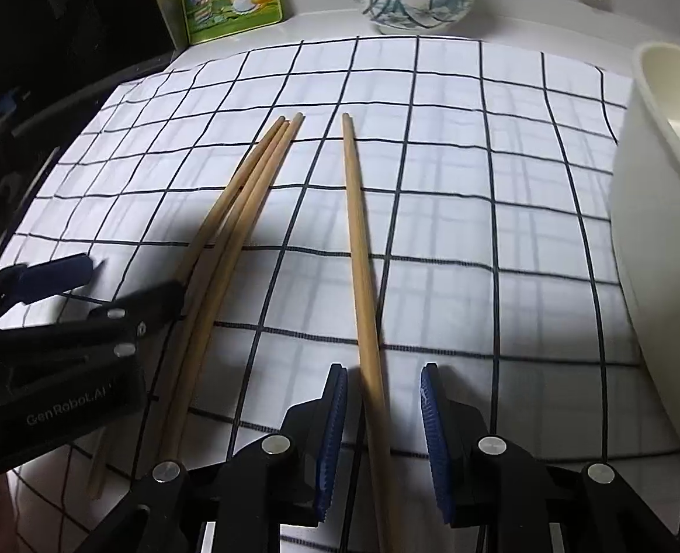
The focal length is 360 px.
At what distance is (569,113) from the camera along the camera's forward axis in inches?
7.53

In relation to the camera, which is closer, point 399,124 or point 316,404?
point 316,404

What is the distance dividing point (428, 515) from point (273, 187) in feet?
0.551

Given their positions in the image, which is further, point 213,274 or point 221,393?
point 213,274

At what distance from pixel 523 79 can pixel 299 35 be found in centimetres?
23.2

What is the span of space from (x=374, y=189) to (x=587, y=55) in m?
0.301

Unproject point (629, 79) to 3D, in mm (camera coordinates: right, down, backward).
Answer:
(217, -160, -179)

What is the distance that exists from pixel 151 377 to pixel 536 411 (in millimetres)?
162

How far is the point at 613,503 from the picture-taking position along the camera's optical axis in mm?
46

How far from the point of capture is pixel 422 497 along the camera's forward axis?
104mm

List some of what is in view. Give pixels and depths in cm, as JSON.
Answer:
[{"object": "cream bowl", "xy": [666, 307], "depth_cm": 8.2}, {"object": "single chopstick", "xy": [363, 294], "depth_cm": 14.5}]

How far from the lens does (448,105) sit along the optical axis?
20.5 centimetres

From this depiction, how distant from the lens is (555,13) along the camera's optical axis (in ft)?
0.898

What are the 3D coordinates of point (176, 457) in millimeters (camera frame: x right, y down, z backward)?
(-69, 72, -123)

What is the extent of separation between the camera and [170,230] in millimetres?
187

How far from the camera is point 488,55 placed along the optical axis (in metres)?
0.213

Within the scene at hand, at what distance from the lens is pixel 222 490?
63mm

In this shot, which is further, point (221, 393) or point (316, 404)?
point (221, 393)
